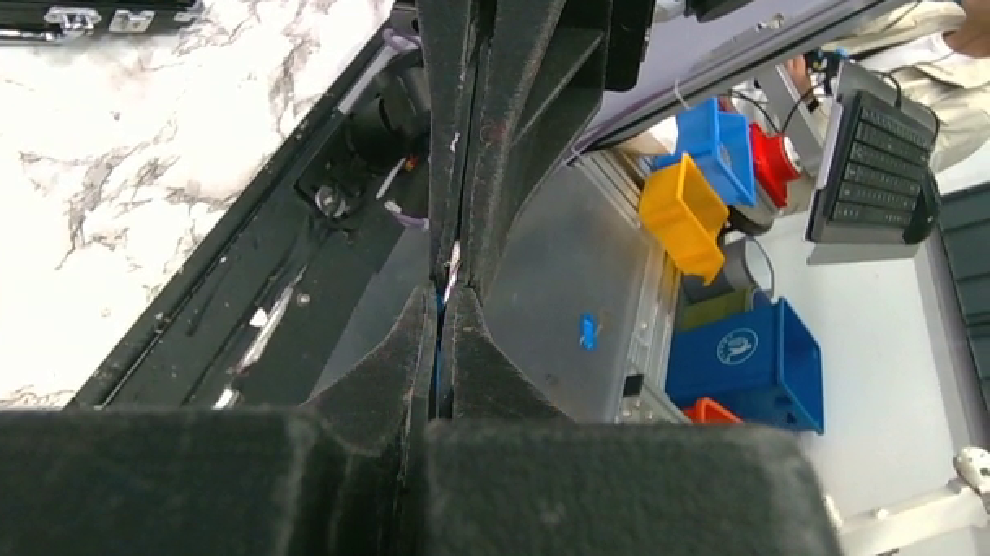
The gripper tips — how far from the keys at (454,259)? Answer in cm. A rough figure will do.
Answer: 1cm
